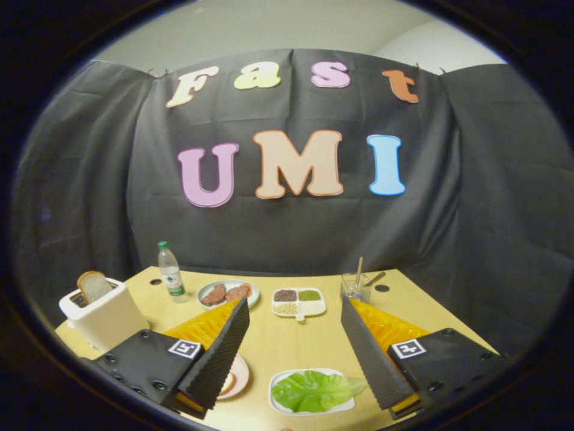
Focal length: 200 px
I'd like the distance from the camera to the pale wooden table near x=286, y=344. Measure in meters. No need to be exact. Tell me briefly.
Roughly 0.37 m from the viewpoint.
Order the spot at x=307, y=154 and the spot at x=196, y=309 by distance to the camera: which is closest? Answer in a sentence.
I'd say the spot at x=196, y=309.
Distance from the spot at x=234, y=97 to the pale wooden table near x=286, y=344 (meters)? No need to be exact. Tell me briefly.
approx 1.12 m
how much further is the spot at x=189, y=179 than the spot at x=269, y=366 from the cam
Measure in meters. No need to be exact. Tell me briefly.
About 0.55 m further away.
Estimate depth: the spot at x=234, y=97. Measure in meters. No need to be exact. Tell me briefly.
Close to 0.78 m.
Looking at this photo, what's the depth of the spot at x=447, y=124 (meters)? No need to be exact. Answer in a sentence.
I'd estimate 0.65 m.
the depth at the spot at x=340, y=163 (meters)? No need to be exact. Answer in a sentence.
The camera is 0.80 m from the spot at x=340, y=163.
